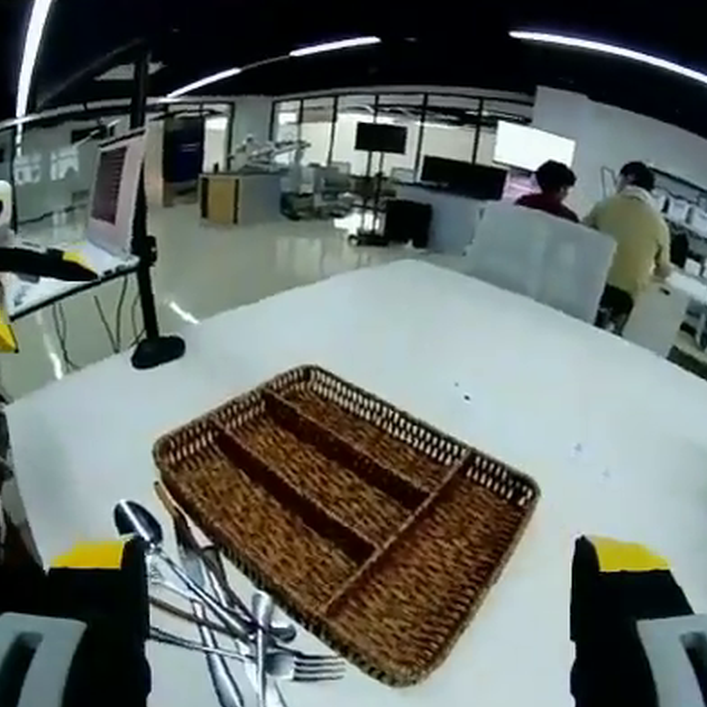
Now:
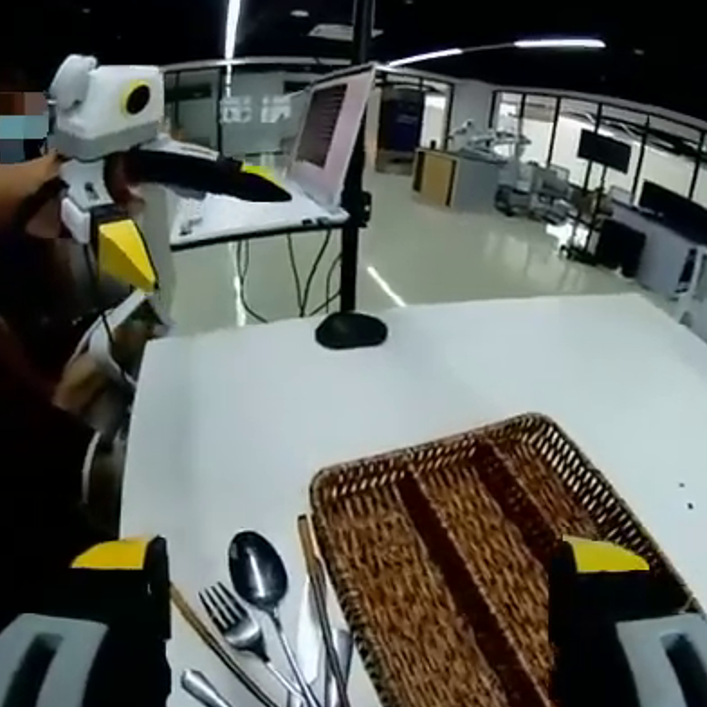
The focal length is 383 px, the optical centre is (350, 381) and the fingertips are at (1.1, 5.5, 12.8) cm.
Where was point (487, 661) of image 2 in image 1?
[318, 533]
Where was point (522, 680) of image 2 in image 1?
[352, 539]
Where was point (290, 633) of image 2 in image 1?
[174, 559]
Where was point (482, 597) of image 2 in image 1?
[301, 495]
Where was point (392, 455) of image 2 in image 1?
[202, 418]
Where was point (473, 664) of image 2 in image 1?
[309, 538]
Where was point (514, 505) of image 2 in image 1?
[304, 430]
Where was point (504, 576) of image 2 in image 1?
[310, 477]
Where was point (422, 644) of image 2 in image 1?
[267, 535]
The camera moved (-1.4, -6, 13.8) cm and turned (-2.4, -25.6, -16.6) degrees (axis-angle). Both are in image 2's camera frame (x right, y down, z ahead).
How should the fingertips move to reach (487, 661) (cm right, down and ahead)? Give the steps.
In image 1: (318, 533)
Lens distortion: too large to triangulate
Depth by eye ~ 20.9 cm
Right of the camera ~ 9.9 cm
Down from the camera ~ 20.3 cm
Offset = (right, down, depth) - fingertips = (9.9, 20.3, 20.9) - (1.1, 5.5, 12.8) = (8.8, 14.8, 8.1) cm
Between the fingers? no
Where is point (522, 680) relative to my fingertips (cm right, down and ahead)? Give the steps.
In image 1: (352, 539)
Lens distortion: too large to triangulate
Depth by eye ~ 17.6 cm
Right of the camera ~ 11.4 cm
Down from the camera ~ 19.9 cm
Offset = (right, down, depth) - fingertips = (11.4, 19.9, 17.6) - (1.1, 5.5, 12.8) = (10.3, 14.4, 4.8) cm
Between the fingers? no
